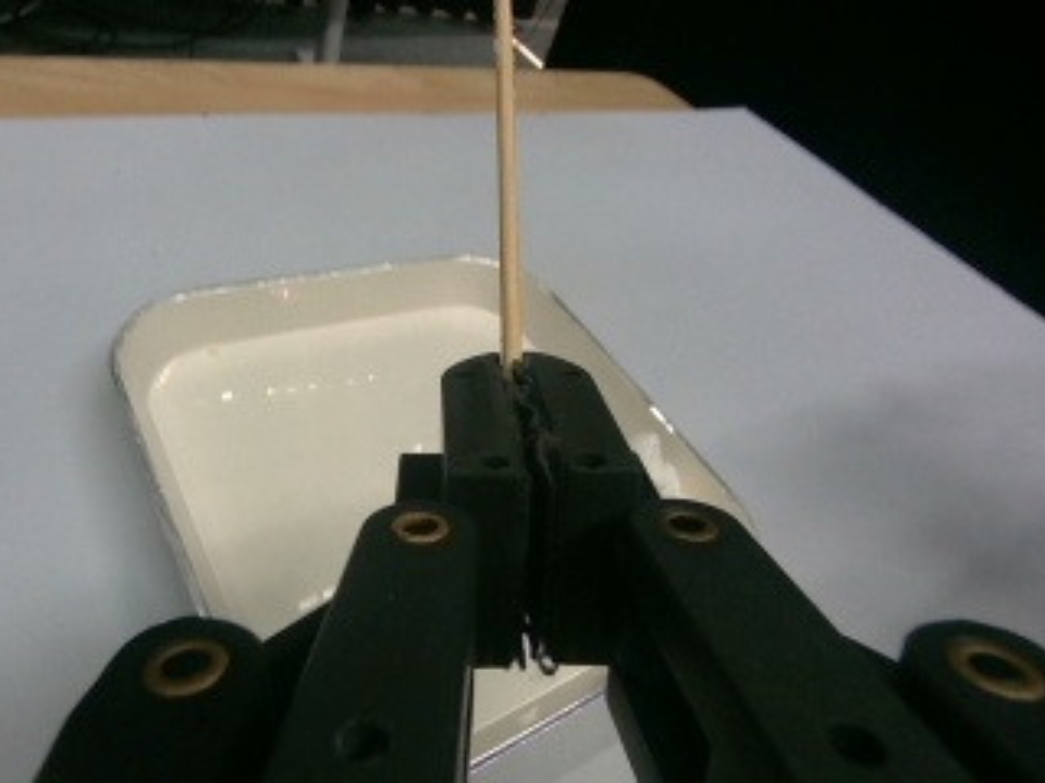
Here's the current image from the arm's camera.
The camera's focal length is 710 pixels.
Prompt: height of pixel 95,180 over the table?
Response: Approximately 0.000 meters.

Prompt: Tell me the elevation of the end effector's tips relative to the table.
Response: Approximately 0.082 meters.

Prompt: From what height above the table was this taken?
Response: Approximately 0.164 meters.

